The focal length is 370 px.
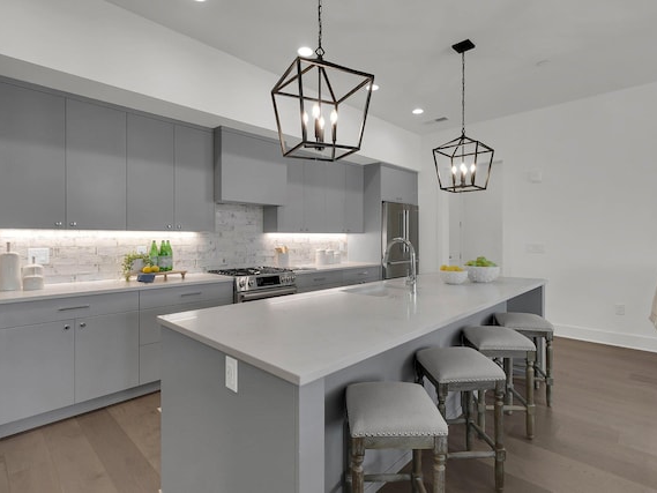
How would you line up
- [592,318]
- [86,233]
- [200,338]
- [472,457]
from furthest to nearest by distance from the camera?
[592,318] > [86,233] > [472,457] > [200,338]

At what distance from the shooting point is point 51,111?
2.78m

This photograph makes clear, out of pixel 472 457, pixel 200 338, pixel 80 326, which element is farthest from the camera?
pixel 80 326

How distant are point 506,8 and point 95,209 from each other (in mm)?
3510

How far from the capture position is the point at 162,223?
11.3ft

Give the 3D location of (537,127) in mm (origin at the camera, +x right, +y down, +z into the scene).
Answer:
(2768, -1574, 4929)

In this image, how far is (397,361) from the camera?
6.87 ft

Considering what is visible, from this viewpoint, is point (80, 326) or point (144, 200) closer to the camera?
point (80, 326)

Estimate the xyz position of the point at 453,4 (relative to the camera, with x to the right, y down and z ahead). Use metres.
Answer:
(0.89, -1.74, 2.67)

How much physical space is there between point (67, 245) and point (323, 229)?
2.82m

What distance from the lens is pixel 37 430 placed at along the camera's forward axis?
2542 mm

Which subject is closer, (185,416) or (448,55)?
(185,416)

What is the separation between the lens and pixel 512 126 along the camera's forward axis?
5.15m

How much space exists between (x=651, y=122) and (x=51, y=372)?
243 inches

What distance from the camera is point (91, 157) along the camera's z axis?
9.80ft

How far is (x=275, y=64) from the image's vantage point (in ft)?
11.7

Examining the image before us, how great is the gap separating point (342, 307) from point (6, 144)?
2.60m

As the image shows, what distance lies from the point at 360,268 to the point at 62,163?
3469 millimetres

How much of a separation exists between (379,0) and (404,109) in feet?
7.56

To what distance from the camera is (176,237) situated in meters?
3.79

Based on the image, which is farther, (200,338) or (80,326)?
(80,326)

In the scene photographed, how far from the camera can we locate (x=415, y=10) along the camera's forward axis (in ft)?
9.01

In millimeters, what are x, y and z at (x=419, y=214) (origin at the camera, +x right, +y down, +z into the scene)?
(1504, -532, 6138)
